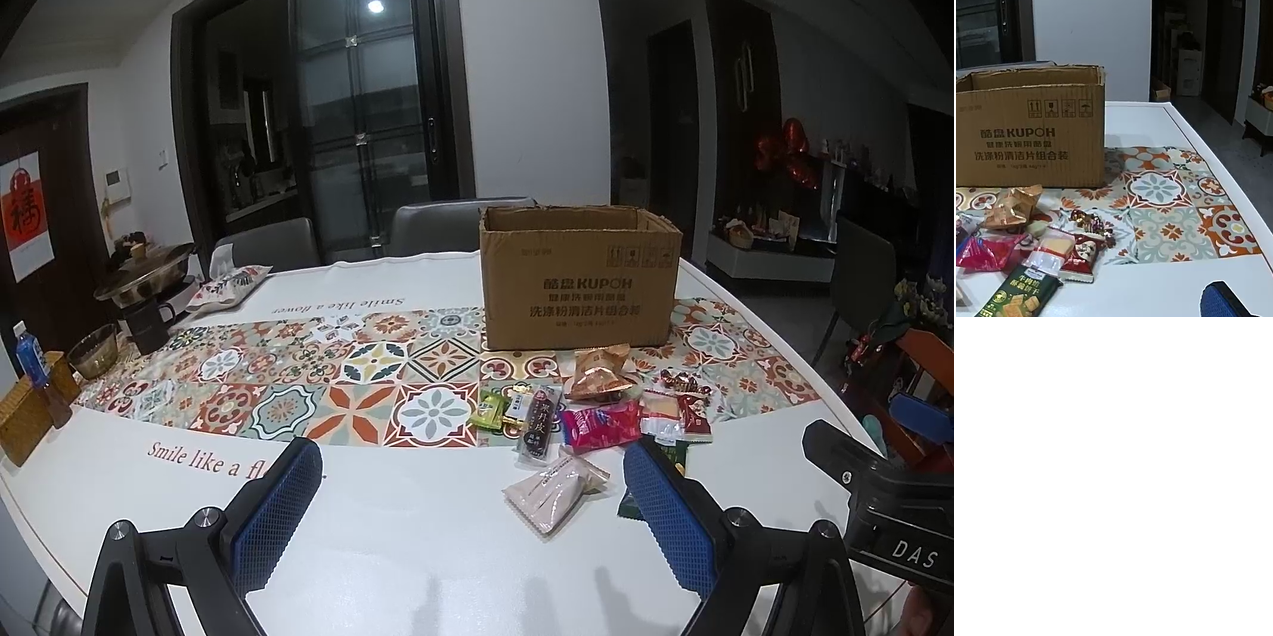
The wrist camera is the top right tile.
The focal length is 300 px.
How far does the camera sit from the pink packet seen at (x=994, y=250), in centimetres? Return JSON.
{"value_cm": 27.0}
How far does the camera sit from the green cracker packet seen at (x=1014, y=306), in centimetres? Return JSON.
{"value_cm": 23.0}
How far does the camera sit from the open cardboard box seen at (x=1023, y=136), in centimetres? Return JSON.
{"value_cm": 37.9}
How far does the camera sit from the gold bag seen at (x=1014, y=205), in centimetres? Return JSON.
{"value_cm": 32.7}
